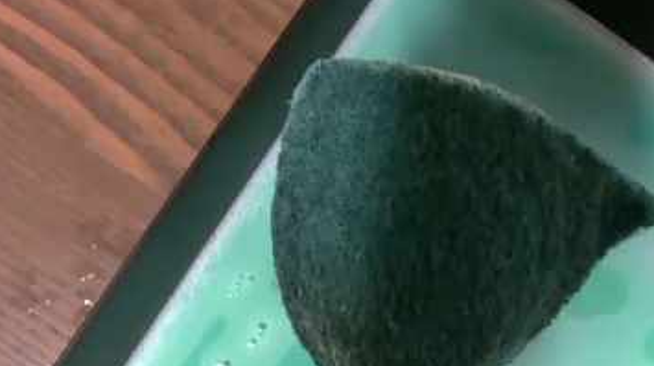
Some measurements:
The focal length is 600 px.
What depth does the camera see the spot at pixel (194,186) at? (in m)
~0.181 m
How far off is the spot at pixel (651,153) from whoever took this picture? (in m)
~0.188 m
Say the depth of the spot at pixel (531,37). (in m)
~0.191 m
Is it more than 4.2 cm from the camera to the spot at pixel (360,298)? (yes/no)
yes
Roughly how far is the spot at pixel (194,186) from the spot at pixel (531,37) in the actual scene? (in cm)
~11.5 cm
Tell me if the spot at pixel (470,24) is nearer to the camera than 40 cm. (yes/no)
yes
